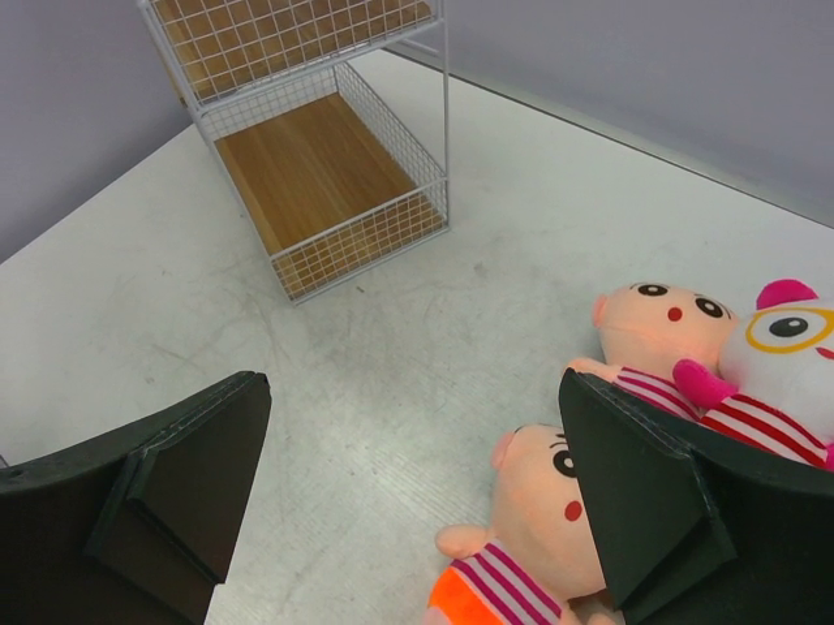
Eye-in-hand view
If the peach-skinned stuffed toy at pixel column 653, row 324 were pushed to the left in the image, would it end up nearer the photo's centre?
yes
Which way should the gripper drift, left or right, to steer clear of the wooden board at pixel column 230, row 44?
right
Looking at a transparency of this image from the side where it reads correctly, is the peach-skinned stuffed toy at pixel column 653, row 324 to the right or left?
right
